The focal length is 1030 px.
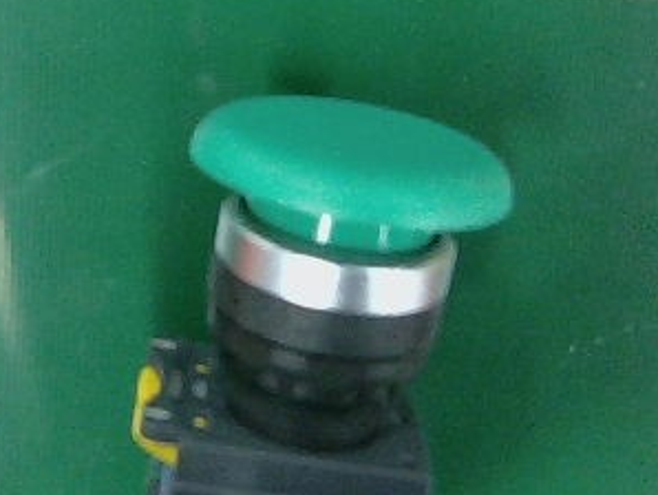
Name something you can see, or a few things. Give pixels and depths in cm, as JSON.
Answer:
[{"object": "green button", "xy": [327, 332], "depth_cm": 12.7}]

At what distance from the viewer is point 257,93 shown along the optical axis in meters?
0.147

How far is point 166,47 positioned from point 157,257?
3.1 centimetres

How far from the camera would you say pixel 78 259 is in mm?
151

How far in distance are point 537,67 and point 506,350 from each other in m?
0.044

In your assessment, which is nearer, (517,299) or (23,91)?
(23,91)

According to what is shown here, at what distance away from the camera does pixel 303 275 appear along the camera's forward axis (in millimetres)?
125

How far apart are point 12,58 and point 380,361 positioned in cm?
6.6

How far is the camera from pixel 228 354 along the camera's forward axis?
5.36 inches

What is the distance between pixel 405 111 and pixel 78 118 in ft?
0.155

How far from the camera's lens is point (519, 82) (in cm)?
15.2

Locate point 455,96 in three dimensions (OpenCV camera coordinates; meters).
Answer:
(0.018, -0.022, 0.152)

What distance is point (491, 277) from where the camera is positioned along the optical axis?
0.528ft

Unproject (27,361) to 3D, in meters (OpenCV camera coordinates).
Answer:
(-0.046, 0.018, 0.155)

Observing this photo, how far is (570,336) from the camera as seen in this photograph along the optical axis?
6.52 inches

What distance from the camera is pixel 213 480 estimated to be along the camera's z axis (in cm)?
13.4
